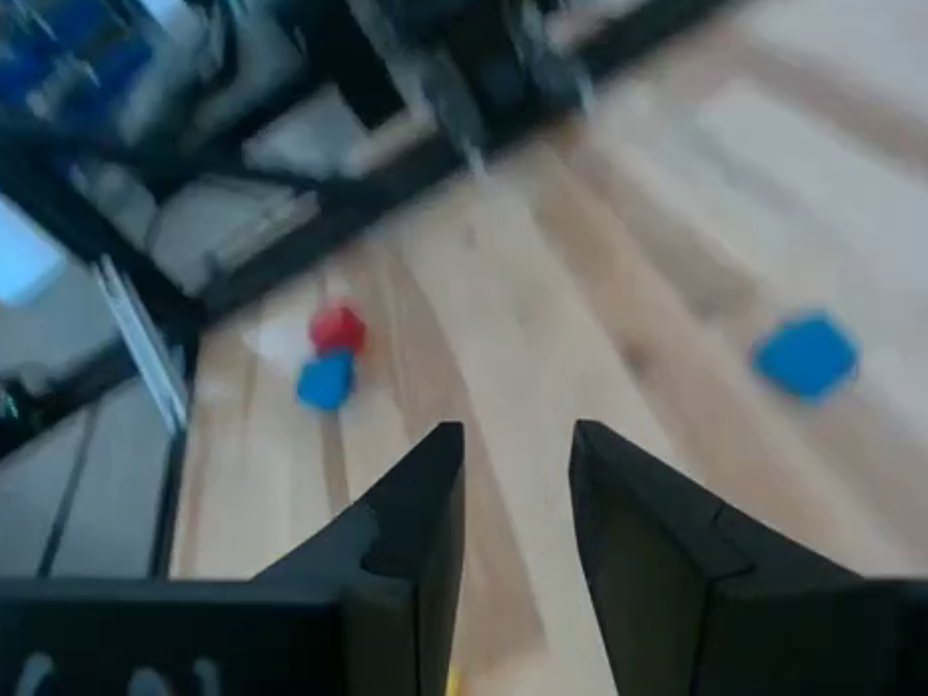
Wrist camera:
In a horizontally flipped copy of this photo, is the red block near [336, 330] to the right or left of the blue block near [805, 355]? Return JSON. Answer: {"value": "right"}
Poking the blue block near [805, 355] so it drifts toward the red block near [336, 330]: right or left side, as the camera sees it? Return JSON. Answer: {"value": "right"}
